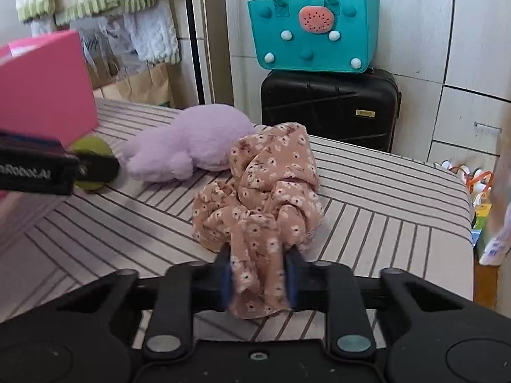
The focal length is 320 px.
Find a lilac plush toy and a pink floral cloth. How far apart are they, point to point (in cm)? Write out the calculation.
Lilac plush toy: at (200, 137), depth ~ 22.9 cm
Pink floral cloth: at (258, 221), depth ~ 12.3 cm
Offset in the image plane ~ 6.2 cm
Depth offset = 22.9 - 12.3 = 10.6 cm
Straight-line distance = sqrt(offset in the image plane**2 + depth offset**2) = sqrt(6.2**2 + 10.6**2) = 12.3 cm
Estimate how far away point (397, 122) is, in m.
0.954
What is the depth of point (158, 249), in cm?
18.5
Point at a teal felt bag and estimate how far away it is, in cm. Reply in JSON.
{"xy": [304, 29], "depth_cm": 71.0}
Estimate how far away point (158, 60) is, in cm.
122.5
